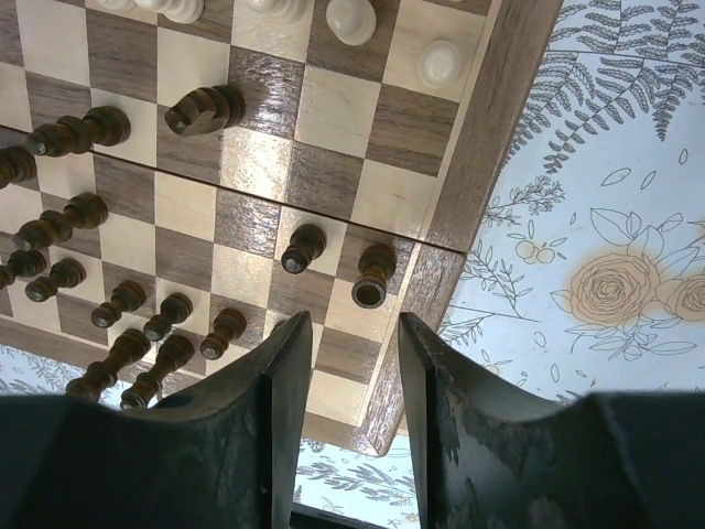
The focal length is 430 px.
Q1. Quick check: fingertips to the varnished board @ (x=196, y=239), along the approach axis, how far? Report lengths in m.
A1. 0.065 m

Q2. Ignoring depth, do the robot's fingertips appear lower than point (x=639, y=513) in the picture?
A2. no

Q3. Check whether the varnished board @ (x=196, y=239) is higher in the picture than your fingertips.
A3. yes

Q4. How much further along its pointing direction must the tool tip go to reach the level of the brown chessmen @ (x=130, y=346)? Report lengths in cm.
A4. 3.9 cm

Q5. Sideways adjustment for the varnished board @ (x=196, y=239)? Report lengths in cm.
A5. left 7.6 cm

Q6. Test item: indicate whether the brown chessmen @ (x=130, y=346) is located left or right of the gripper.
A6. left

